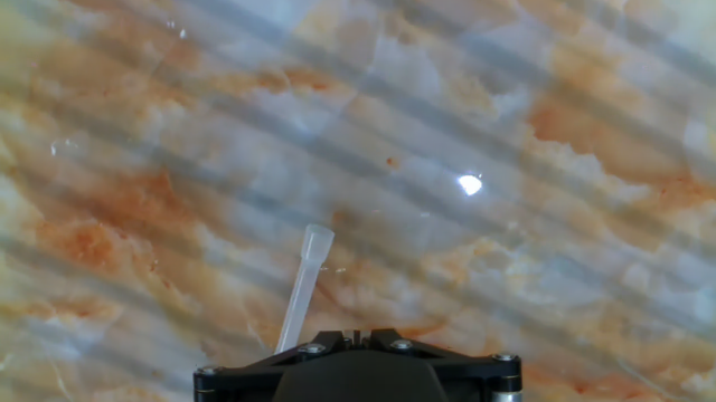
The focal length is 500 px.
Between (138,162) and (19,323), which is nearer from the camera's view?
(138,162)

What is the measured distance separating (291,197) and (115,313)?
0.121 metres

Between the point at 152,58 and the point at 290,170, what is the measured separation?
0.087 m

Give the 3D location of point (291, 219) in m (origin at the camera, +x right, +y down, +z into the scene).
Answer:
(-0.039, 0.006, 0.274)

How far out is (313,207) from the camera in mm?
273

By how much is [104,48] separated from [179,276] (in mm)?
123

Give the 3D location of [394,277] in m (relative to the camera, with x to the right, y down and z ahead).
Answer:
(0.018, 0.039, 0.284)

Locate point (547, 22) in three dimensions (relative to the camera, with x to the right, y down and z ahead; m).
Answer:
(0.092, -0.092, 0.252)

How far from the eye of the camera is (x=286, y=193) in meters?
0.271

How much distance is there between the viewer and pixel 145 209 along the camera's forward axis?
0.271m

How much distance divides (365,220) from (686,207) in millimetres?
176

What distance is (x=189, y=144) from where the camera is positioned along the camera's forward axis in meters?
0.263

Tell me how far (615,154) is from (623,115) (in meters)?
0.021

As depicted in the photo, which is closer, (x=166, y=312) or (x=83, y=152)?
(x=83, y=152)

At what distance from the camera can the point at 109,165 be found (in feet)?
0.869

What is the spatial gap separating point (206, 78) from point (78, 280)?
0.134 m

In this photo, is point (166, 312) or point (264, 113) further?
point (166, 312)

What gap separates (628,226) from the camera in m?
0.279

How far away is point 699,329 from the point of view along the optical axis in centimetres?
29.6

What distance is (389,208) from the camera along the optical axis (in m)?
0.274

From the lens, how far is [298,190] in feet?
0.887
